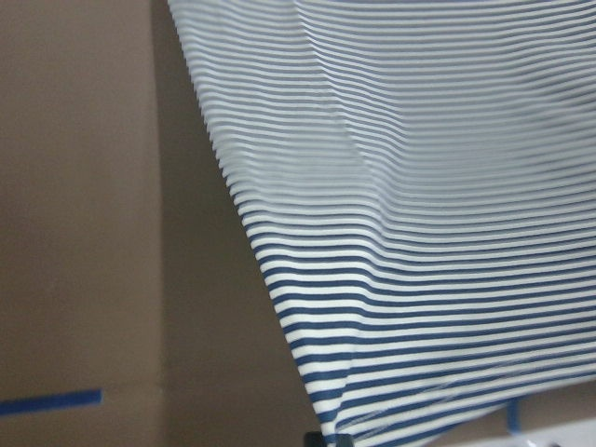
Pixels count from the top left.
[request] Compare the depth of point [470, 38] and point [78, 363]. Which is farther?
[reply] point [470, 38]
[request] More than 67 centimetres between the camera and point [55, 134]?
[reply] no
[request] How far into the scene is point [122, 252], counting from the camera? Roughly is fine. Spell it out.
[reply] twenty-eight centimetres
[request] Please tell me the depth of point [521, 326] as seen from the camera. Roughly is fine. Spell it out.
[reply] twenty-six centimetres
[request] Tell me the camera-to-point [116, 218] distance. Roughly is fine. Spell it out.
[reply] twenty-eight centimetres
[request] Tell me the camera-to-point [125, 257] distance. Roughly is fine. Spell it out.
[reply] twenty-eight centimetres
